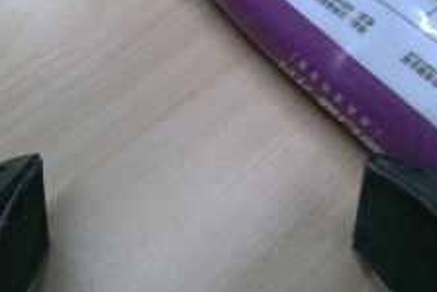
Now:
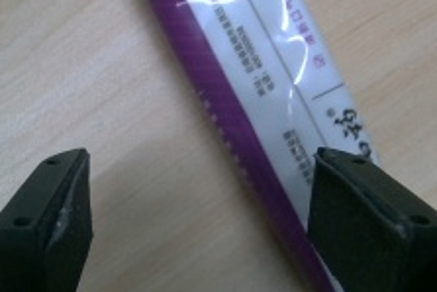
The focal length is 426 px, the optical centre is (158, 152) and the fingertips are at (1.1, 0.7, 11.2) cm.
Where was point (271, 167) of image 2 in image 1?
[400, 99]
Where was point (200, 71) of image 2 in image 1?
[288, 34]
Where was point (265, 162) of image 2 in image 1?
[393, 97]
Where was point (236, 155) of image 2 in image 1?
[350, 106]
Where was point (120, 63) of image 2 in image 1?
[197, 63]
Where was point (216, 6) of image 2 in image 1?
out of view
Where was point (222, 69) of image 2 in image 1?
[312, 23]
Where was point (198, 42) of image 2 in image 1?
[280, 8]
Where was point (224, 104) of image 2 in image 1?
[322, 55]
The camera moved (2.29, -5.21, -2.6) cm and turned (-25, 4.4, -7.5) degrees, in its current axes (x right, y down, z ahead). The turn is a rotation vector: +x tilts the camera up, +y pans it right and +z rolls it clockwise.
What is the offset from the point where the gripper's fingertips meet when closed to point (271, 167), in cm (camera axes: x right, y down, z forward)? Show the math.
Match in image 1: (400, 99)
Lens distortion: small
With the camera's turn undone = (400, 99) rotated by (25, -4.4, 7.5) degrees = (408, -71)
Disparity in y = -71 - 167 = -238 px
Pixels from centre = -71 - 152 = -223 px
Depth = (focal length * move down - pixels from centre * move ahead) / disparity = (426 * (-5.21) - (-223) * (-2.6)) / (-238) = (-2219.46 - 579.8) / (-238) = -2799.26 / (-238) = 11.8 cm
Right of the camera = (x - centre x) * depth / focal length = (271 - 158) * 11.8 / 426 = 3.1 cm
Down from the camera = (y - centre y) * depth / focal length = (167 - 152) * 11.8 / 426 = 0.4 cm
From the fingertips = (right, down, depth) - fingertips = (3.1, 0.4, 11.8) - (1.1, 0.7, 11.2) = (2.0, -0.3, 0.6) cm
Between the fingers? maybe
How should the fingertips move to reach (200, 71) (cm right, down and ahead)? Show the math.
Match in image 1: (288, 34)
Lens distortion: small
With the camera's turn undone = (288, 34) rotated by (25, -4.4, 7.5) degrees = (311, -181)
Disparity in y = -181 - 71 = -252 px
Pixels from centre = -181 - 152 = -333 px
Depth = (focal length * move down - pixels from centre * move ahead) / disparity = (426 * (-5.21) - (-333) * (-2.6)) / (-252) = (-2219.46 - 865.8) / (-252) = -3085.26 / (-252) = 12.2 cm
Right of the camera = (x - centre x) * depth / focal length = (200 - 158) * 12.2 / 426 = 1.2 cm
Down from the camera = (y - centre y) * depth / focal length = (71 - 152) * 12.2 / 426 = -2.3 cm
From the fingertips = (right, down, depth) - fingertips = (1.2, -2.3, 12.2) - (1.1, 0.7, 11.2) = (0.1, -3.0, 1.0) cm
Between the fingers? no
